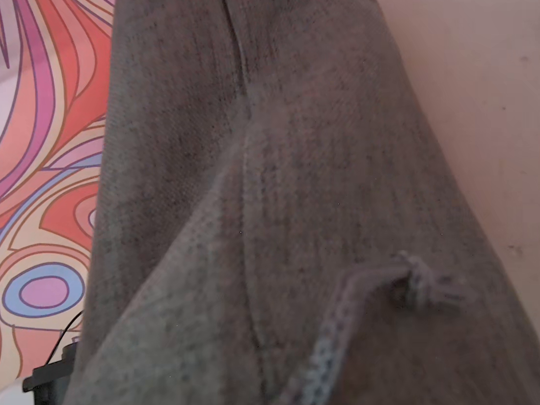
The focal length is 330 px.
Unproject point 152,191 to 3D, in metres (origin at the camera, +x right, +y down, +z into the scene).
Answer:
(-0.037, -0.003, 0.103)

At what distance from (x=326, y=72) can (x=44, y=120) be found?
583 millimetres

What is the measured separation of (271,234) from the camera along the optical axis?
7.8cm

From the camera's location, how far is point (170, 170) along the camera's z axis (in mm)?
106

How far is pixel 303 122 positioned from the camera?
0.303 feet

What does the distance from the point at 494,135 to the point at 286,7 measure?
9.1cm

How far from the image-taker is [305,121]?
9.2cm

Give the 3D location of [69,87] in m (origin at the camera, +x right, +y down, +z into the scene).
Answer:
(-0.331, -0.177, 0.544)

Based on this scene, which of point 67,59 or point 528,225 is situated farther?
point 67,59

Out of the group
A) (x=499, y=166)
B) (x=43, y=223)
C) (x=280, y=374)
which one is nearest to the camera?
(x=280, y=374)

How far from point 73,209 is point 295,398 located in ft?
2.07

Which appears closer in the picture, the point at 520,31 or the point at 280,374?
the point at 280,374

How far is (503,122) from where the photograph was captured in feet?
0.40

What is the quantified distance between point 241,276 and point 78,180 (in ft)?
2.00

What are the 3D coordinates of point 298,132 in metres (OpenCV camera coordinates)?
(0.008, -0.018, 0.090)

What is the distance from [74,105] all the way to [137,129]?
543 millimetres

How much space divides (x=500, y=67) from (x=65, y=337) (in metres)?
0.75

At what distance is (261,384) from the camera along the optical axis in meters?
0.06

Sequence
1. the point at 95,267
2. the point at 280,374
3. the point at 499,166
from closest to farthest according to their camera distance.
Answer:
1. the point at 280,374
2. the point at 95,267
3. the point at 499,166

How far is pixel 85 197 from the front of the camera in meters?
0.59

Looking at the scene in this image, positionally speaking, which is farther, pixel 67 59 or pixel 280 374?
pixel 67 59

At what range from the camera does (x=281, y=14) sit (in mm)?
124

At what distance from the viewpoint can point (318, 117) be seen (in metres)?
0.09
